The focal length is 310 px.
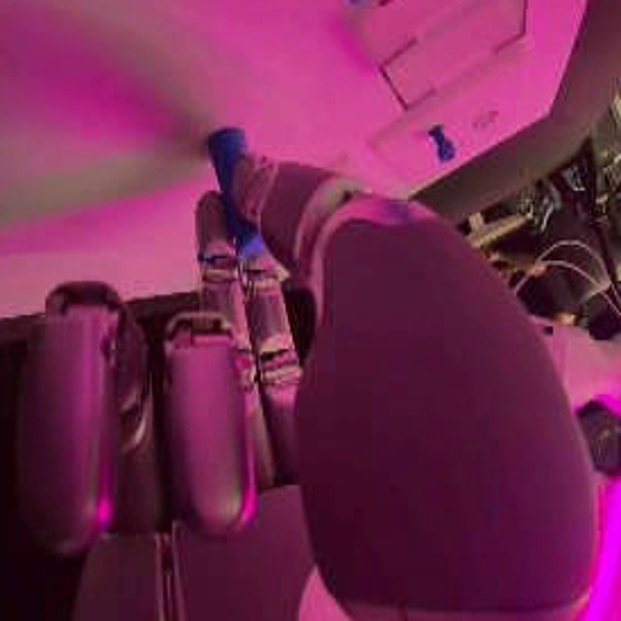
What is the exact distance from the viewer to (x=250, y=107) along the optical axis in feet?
0.412

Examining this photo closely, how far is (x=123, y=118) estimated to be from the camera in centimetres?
9.8

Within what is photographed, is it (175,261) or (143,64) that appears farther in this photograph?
(175,261)

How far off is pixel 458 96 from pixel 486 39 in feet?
0.200

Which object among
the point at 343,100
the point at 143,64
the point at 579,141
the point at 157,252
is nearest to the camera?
the point at 143,64

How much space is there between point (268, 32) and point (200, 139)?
2.13 inches

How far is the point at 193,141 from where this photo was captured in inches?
5.10

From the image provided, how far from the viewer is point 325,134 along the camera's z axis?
0.549 feet

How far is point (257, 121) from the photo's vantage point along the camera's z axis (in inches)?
5.33

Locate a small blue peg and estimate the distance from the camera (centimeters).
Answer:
(227,162), 12.4 centimeters

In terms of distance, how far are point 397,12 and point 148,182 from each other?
13.0 centimetres

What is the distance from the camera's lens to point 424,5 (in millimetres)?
84

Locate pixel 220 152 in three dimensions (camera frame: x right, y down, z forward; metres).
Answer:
(-0.041, -0.056, 0.126)

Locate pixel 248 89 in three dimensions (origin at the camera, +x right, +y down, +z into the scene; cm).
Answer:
(-2.7, -7.5, 11.5)

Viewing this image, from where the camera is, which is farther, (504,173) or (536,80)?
(504,173)

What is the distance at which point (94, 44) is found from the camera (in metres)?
0.066

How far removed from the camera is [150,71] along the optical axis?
0.086 m

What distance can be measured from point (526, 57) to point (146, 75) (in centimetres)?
22.0
